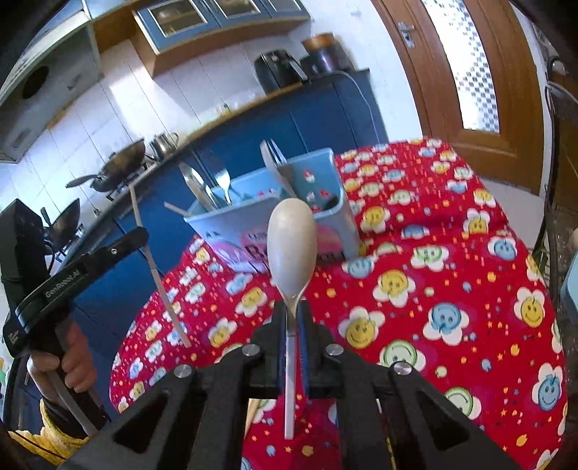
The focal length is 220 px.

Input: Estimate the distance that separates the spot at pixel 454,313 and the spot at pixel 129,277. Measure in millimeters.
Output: 922mm.
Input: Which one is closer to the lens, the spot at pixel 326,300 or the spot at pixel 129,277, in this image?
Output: The spot at pixel 326,300.
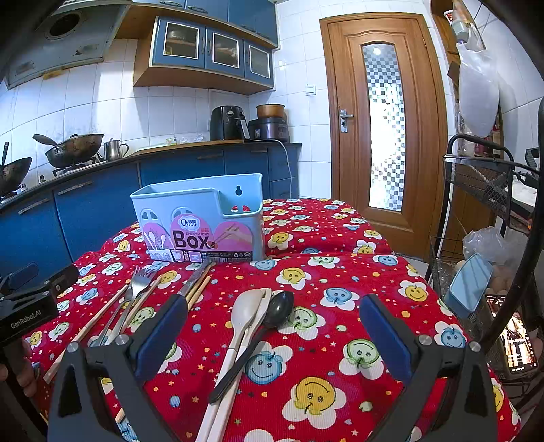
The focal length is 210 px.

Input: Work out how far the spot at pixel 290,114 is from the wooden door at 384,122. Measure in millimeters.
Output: 769mm.
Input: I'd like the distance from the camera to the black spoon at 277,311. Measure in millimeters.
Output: 165mm.
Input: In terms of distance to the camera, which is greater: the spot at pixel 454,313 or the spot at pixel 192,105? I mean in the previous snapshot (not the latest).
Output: The spot at pixel 192,105.
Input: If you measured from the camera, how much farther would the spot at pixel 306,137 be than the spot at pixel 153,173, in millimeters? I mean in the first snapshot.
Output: 341mm.
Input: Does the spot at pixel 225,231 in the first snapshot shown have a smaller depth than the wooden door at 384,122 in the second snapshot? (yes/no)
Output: Yes.
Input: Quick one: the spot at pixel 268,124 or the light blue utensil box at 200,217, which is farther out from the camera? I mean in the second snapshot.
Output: The spot at pixel 268,124.
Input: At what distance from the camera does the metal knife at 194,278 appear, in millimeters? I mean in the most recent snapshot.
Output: 238mm.
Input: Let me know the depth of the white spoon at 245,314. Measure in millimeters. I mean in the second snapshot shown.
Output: 171mm.
